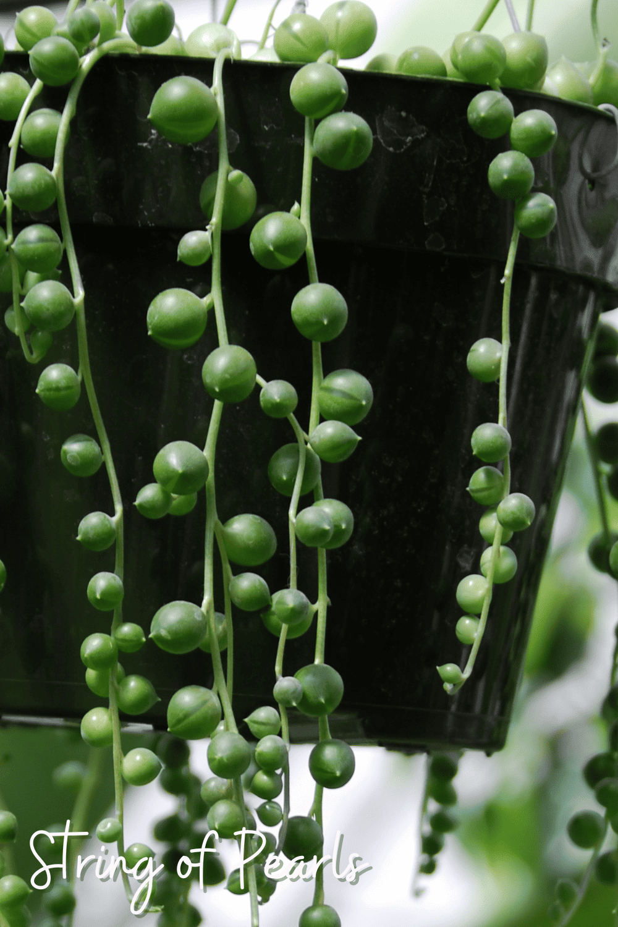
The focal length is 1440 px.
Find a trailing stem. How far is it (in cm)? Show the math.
Location: (507, 463)
Opposite edges: (458, 689), (514, 226)
Span in the image = √((514 − 458)² + (689 − 226)²) = 466 px
Real span ≈ 6.5 cm
Distance from the camera = focal length × real span ÷ span in the image = 1440 × 6.5 ÷ 466 = 20.1 cm
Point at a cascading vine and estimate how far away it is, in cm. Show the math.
Location: (493, 351)
Opposite edges: (451, 694), (493, 4)
Span in the image = √((493 − 451)² + (694 − 4)²) = 691 px
Real span ≈ 9.5 cm
Distance from the camera = focal length × real span ÷ span in the image = 1440 × 9.5 ÷ 691 = 19.8 cm
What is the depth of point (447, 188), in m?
0.207
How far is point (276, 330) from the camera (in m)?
0.208
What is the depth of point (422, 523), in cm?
21.7
